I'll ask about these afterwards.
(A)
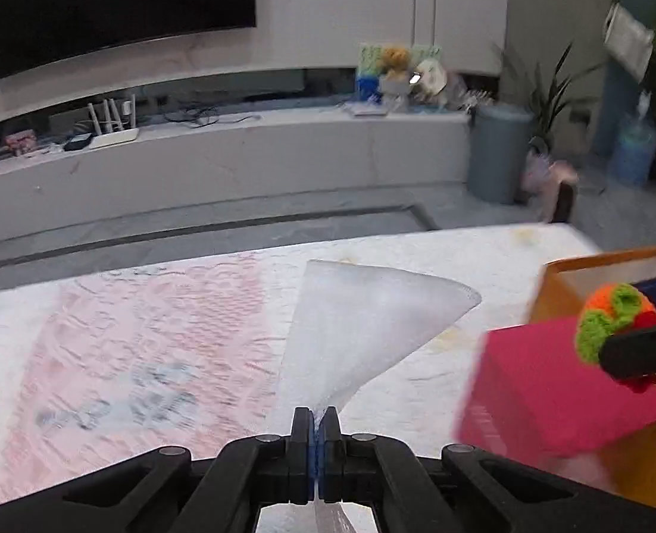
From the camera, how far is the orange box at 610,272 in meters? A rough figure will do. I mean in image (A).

It's about 0.4 meters away.

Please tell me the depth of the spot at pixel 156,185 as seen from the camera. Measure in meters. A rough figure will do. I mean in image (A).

The depth is 1.5 meters.

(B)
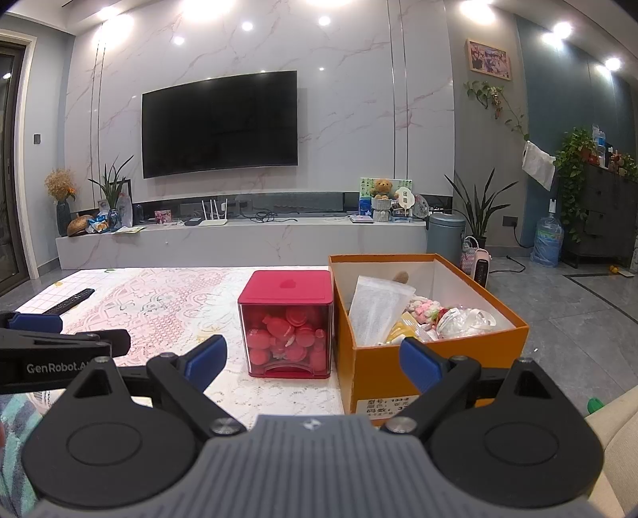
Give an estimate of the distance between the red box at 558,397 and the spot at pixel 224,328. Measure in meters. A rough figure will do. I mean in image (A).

~0.3 meters

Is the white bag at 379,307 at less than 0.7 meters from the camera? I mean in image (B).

Yes

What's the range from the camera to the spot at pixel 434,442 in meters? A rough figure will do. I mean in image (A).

Approximately 0.3 meters.

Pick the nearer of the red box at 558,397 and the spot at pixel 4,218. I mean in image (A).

the red box at 558,397

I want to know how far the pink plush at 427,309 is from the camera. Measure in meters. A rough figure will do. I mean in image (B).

0.4 meters or so.

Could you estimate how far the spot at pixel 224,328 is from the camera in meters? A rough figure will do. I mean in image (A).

Its depth is about 0.5 meters.

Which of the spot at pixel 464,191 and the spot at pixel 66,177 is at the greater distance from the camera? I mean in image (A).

The spot at pixel 464,191 lies farther out.

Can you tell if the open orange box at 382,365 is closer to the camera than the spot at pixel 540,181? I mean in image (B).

Yes

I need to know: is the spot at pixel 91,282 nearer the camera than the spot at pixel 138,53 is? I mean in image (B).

Yes

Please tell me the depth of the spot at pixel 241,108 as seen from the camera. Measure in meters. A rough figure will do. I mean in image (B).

1.7 meters, roughly.

